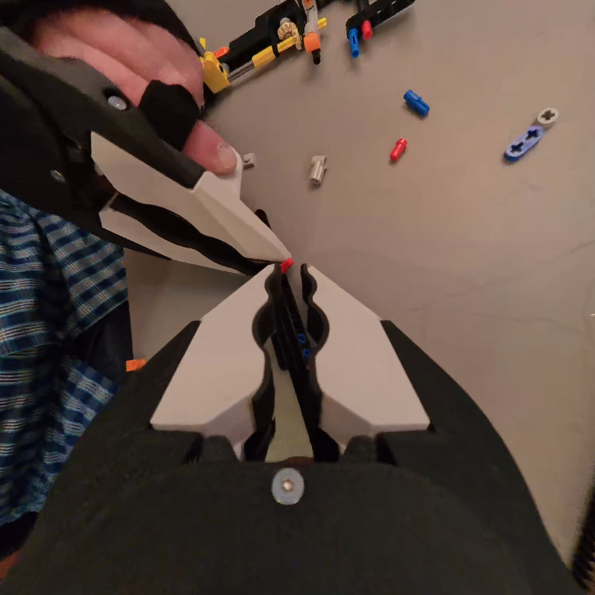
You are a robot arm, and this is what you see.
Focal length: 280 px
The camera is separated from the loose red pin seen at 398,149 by 0.147 metres.
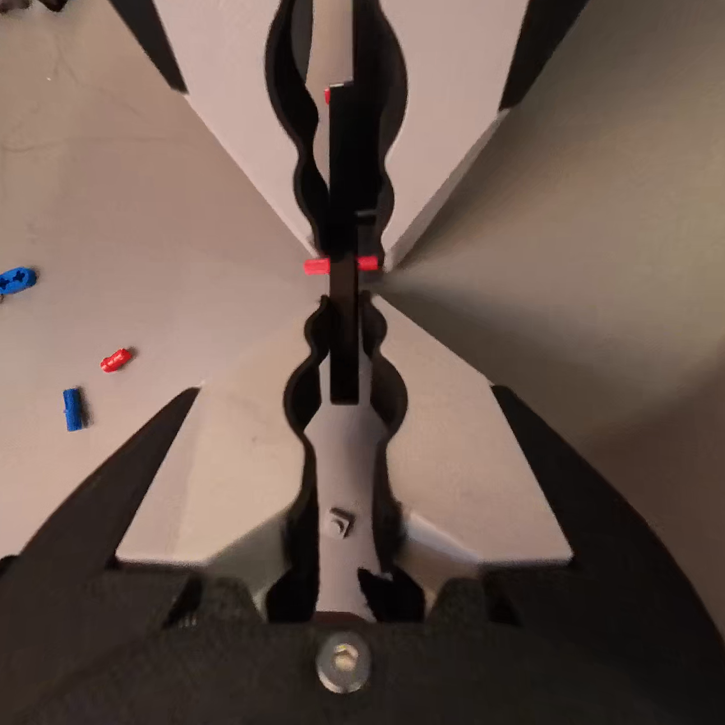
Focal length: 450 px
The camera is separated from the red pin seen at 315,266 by 0.141 metres.
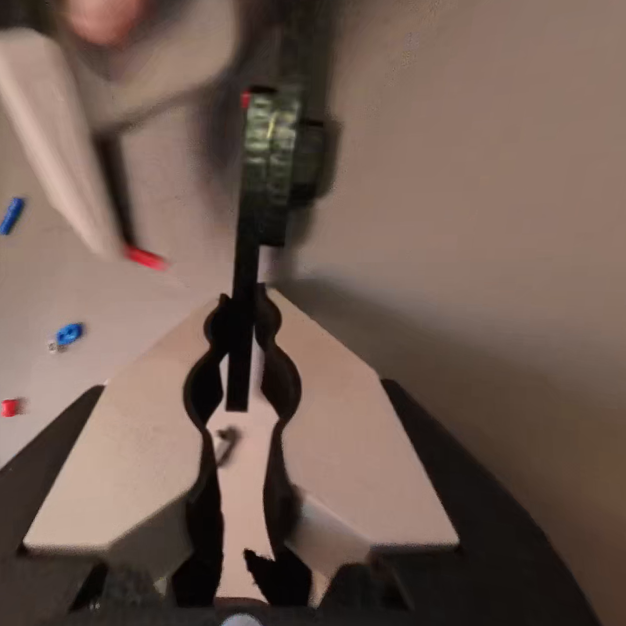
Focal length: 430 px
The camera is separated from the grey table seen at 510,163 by 0.125 metres.
